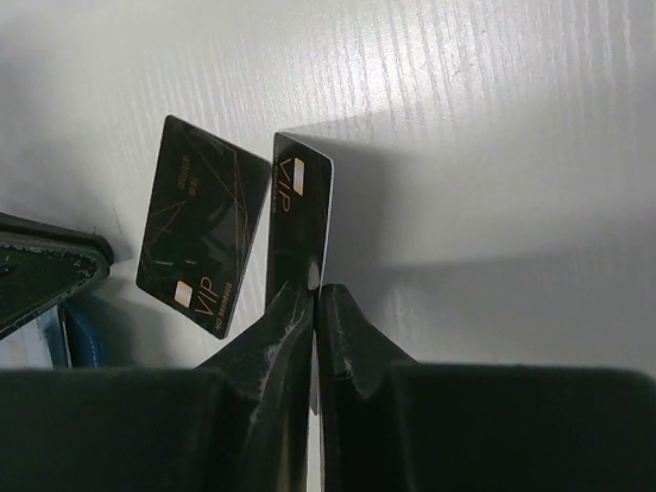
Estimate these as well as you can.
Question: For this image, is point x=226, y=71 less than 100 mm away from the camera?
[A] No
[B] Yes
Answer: A

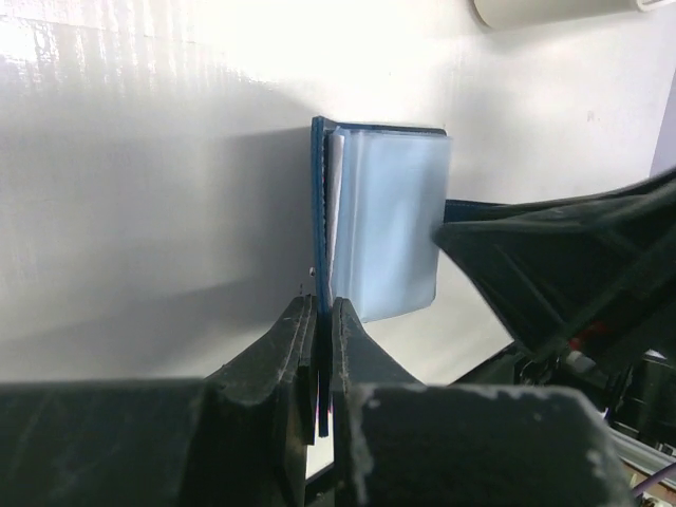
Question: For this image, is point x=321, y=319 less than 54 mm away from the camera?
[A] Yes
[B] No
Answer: B

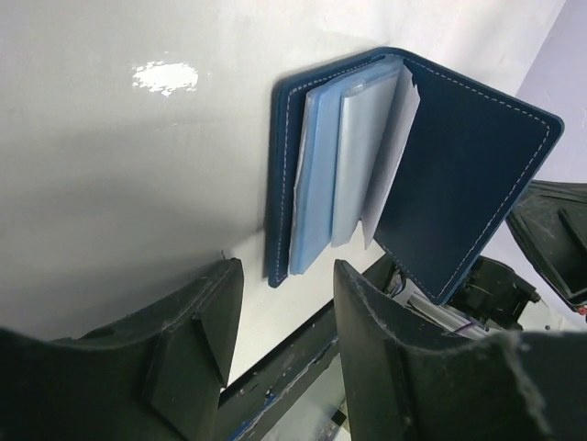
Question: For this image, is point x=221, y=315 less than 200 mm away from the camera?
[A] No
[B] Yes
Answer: B

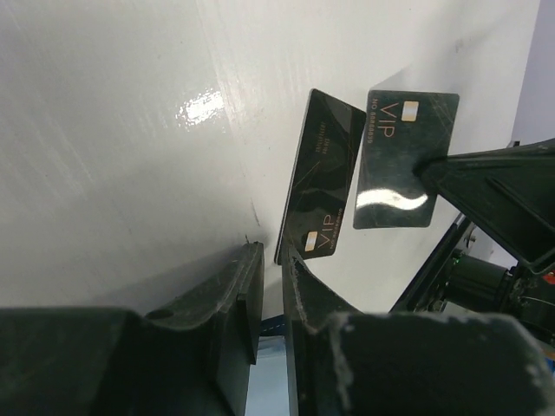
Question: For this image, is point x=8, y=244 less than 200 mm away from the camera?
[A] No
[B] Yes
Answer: B

